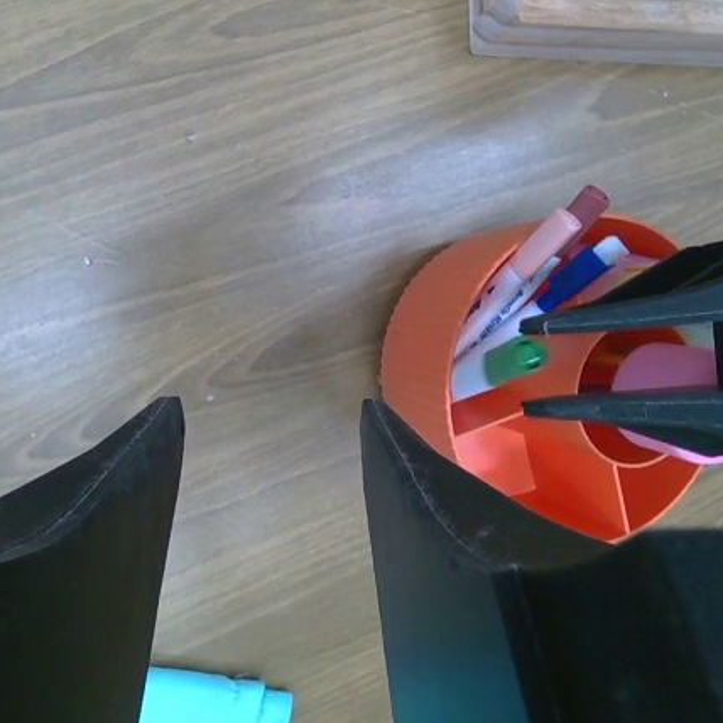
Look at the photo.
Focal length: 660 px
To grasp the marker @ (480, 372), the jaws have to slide right.
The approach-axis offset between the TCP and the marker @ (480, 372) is 90mm.
